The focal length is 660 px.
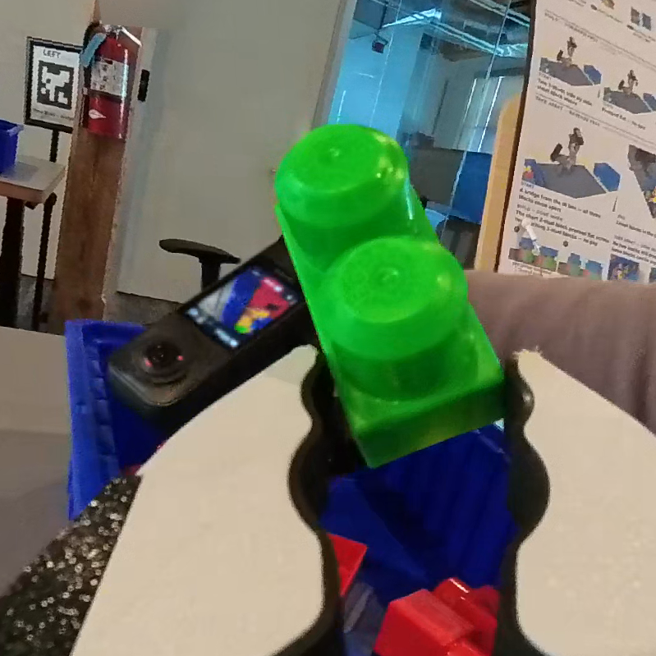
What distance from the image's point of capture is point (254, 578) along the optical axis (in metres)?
0.08

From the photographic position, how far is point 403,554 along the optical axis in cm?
44.4

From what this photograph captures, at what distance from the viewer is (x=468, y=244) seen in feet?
13.16

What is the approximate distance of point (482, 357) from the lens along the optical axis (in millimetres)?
123

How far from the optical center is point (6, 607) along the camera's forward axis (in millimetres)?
76

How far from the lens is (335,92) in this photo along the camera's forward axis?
406.1 centimetres

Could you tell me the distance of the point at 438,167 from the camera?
426.2 centimetres
